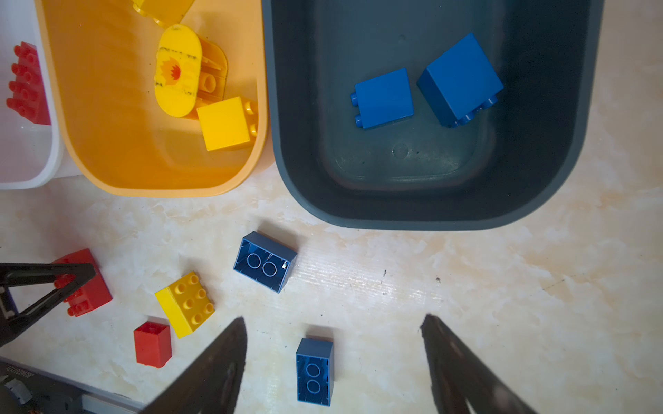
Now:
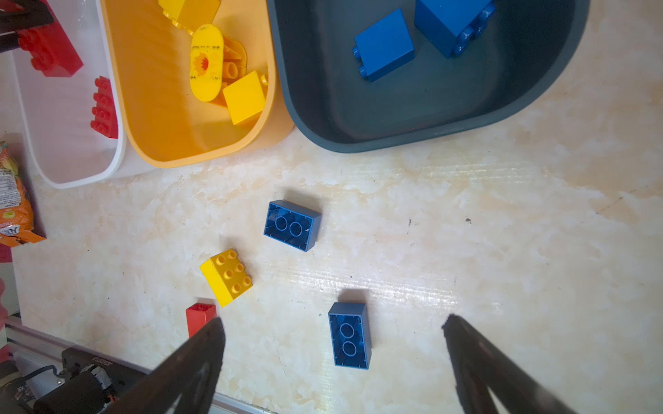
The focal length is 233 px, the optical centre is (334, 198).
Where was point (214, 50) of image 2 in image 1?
[189, 60]
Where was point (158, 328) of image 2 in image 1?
[97, 343]
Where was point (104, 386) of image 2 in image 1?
[22, 401]
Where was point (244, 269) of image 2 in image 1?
[206, 294]
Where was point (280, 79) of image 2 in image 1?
[271, 128]
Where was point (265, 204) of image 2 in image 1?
[236, 233]
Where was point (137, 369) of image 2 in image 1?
[68, 382]
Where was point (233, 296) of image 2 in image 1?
[193, 327]
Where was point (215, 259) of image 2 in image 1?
[174, 287]
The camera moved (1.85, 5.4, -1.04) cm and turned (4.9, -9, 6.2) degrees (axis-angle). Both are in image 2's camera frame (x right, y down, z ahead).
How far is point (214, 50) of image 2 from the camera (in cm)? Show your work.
In image 1: (189, 60)
Lens distortion: small, but non-square pixels can throw off triangulation
Depth ≈ 21.1 cm
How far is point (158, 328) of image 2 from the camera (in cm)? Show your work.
In image 1: (97, 343)
Lens distortion: small, but non-square pixels can throw off triangulation
Depth ≈ 32.6 cm
